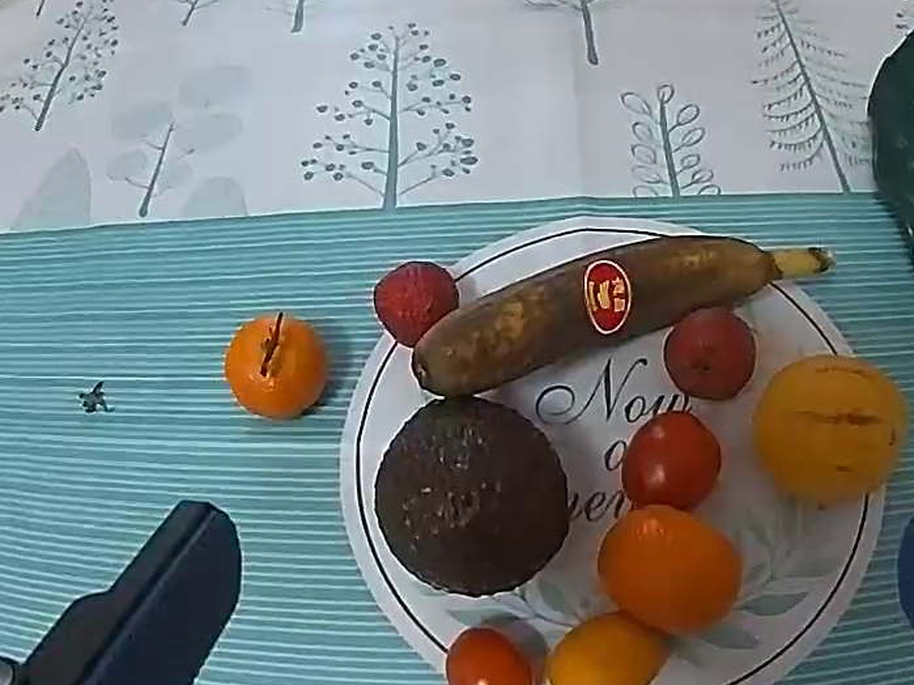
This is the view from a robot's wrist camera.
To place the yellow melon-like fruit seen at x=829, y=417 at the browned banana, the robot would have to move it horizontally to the left in the image.
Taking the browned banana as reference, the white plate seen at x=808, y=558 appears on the right side in the photo.
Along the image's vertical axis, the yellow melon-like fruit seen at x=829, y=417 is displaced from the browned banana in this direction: down.
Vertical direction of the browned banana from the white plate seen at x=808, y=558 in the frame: up
